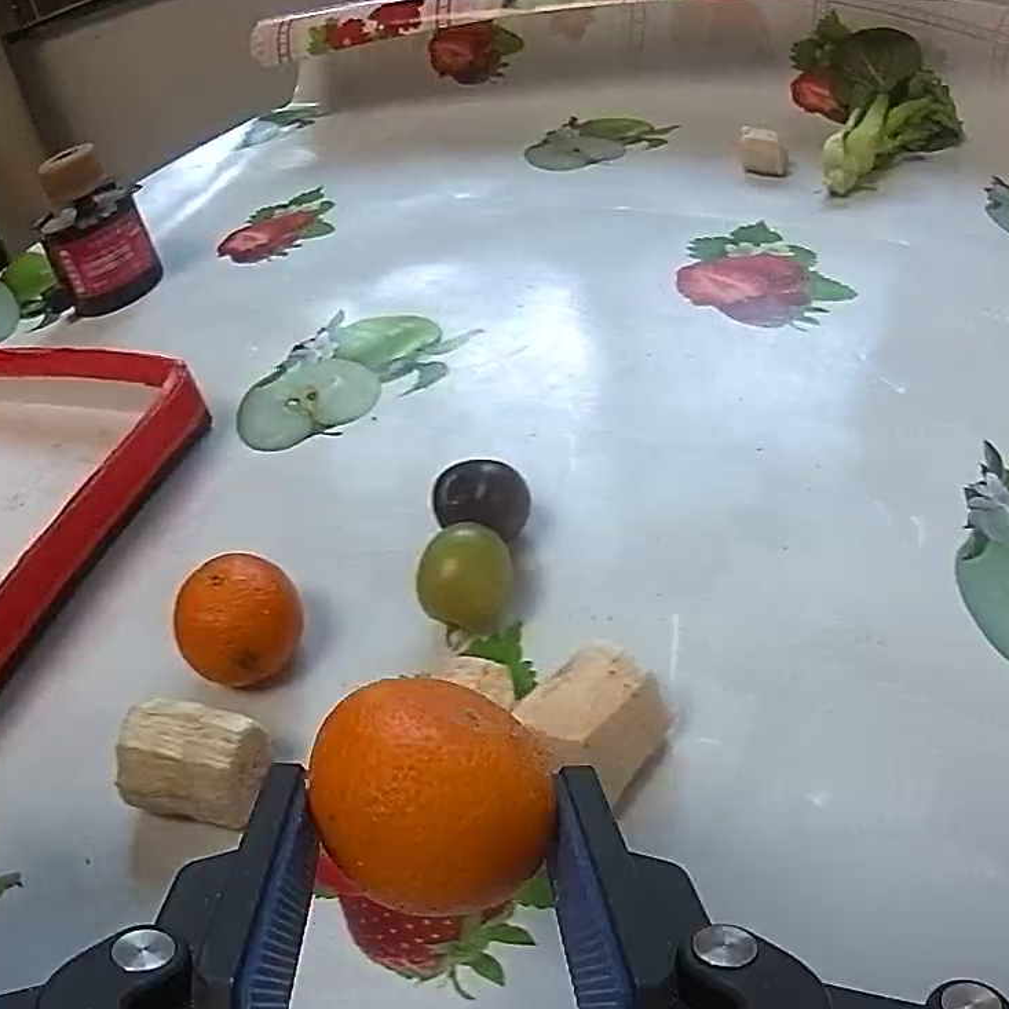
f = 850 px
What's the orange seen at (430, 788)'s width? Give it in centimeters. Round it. 3 cm.
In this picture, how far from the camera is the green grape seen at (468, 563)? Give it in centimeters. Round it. 22 cm.
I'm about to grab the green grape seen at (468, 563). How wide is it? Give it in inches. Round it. 1 in.
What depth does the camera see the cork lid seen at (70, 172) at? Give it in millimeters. 375 mm.
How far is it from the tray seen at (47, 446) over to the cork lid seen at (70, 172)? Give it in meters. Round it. 0.16 m.
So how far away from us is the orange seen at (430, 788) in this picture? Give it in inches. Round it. 4 in.
